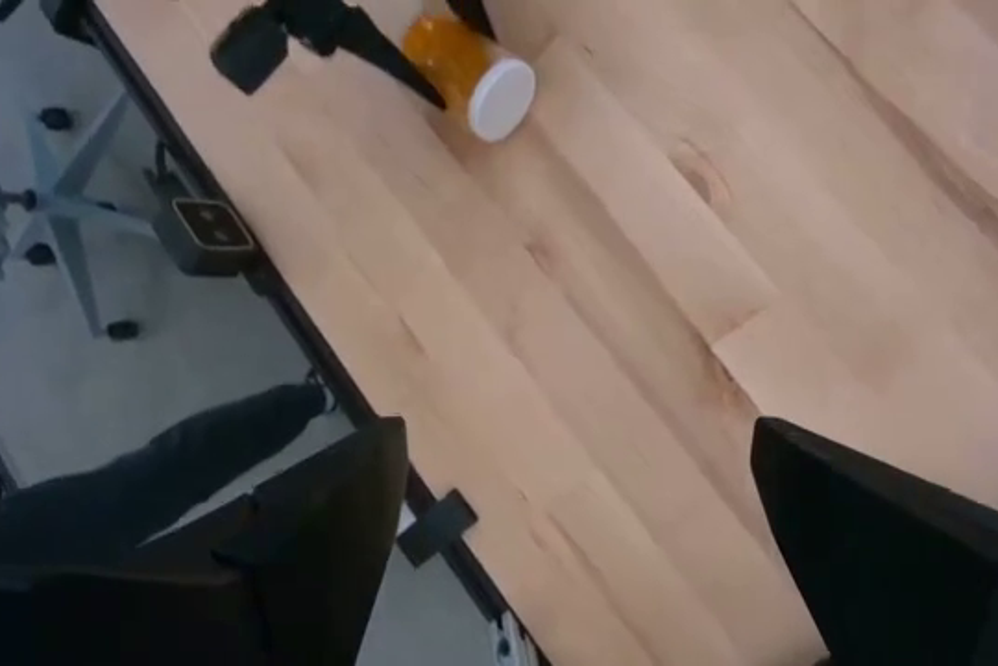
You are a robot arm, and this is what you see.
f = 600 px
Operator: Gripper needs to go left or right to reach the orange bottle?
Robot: left
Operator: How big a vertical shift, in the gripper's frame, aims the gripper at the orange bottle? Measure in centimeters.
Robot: 7.1 up
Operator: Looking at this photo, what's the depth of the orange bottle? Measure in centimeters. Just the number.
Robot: 31.1
